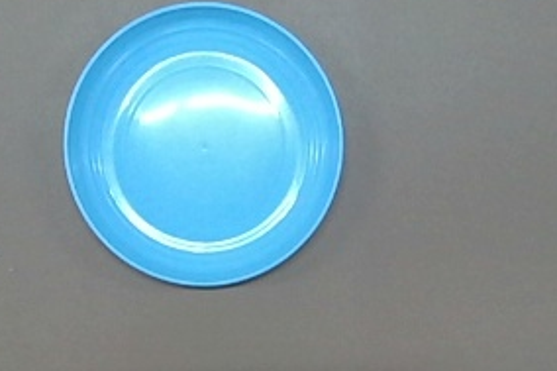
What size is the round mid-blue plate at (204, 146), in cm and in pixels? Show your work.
Actual size ~ 19.9 cm
Opposite edges: (203, 2), (203, 285)
Apparent size = 285 - 2 = 283 px
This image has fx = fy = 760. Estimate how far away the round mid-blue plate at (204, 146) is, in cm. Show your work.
Distance from the camera = focal length * actual size / apparent size = 760 * 19.9 / 283 = 53.4 cm
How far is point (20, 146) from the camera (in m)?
0.56
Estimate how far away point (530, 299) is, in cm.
57.4
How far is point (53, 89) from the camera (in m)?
0.55
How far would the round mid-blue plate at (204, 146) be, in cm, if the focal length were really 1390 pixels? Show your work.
Distance from the camera = focal length * actual size / apparent size = 1390 * 19.9 / 283 = 97.7 cm
